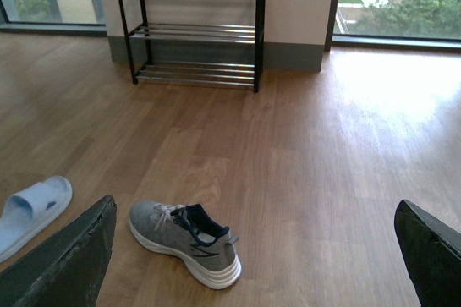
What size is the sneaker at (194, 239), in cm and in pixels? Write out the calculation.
Real size ≈ 25.8 cm
Endpoints: (136, 203), (241, 269)
Size in the image = √((241 - 136)² + (269 - 203)²) = 124 px
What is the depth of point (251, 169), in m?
0.917
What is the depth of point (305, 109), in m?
1.202
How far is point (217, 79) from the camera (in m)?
1.398
